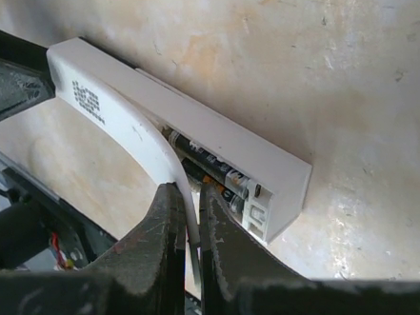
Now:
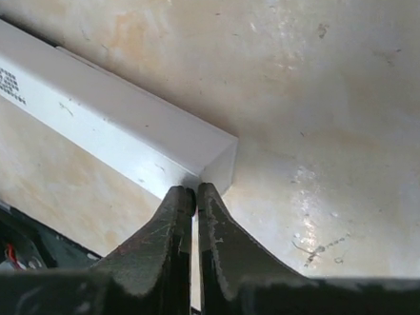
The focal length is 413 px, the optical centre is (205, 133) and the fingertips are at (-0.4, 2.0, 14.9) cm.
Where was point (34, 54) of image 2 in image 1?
[116, 75]
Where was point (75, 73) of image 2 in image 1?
[152, 94]
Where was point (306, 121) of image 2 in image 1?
[371, 158]
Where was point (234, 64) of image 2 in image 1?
[305, 95]
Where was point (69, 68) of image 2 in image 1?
[146, 89]
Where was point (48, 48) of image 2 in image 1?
[128, 69]
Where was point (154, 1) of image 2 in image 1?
[231, 26]
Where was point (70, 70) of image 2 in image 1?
[148, 92]
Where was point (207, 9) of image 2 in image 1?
[283, 41]
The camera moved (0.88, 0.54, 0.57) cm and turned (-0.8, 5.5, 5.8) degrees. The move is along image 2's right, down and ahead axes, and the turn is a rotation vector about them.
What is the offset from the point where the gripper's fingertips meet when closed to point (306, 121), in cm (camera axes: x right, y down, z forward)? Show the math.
Match in image 1: (371, 158)
Lens distortion: small
Corrected for the turn = (371, 158) rotated by (0.8, -5.5, -5.8) degrees = (328, 137)
Parallax in x = 328 - 306 = 22 px
Pixels from centre = 328 - 205 = 123 px
Depth = (focal length · move right - pixels from centre · move ahead) / parallax = (413 · 0.88 - 123 · 0.57) / 22 = (363.44 - 70.11) / 22 = 293.33 / 22 = 13.3 cm
Right of the camera = (x - centre x) · depth / focal length = (306 - 205) · 13.3 / 413 = 3.3 cm
Down from the camera = (y - centre y) · depth / focal length = (121 - 133) · 13.3 / 413 = -0.4 cm
Offset = (right, down, depth) - fingertips = (3.3, -0.4, 13.3) - (-0.4, 2.0, 14.9) = (3.7, -2.4, -1.6) cm
Would the fingertips close on that exact spot? no
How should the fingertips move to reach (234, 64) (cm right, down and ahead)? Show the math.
Match in image 1: (305, 95)
Lens distortion: small
Corrected for the turn = (305, 95) rotated by (0.8, -5.5, -5.8) degrees = (260, 82)
Parallax in x = 260 - 234 = 26 px
Pixels from centre = 260 - 205 = 55 px
Depth = (focal length · move right - pixels from centre · move ahead) / parallax = (413 · 0.88 - 55 · 0.57) / 26 = (363.44 - 31.35) / 26 = 332.09 / 26 = 12.8 cm
Right of the camera = (x - centre x) · depth / focal length = (234 - 205) · 12.8 / 413 = 0.9 cm
Down from the camera = (y - centre y) · depth / focal length = (64 - 133) · 12.8 / 413 = -2.1 cm
Offset = (right, down, depth) - fingertips = (0.9, -2.1, 12.8) - (-0.4, 2.0, 14.9) = (1.3, -4.1, -2.1) cm
Would the fingertips close on that exact spot? no
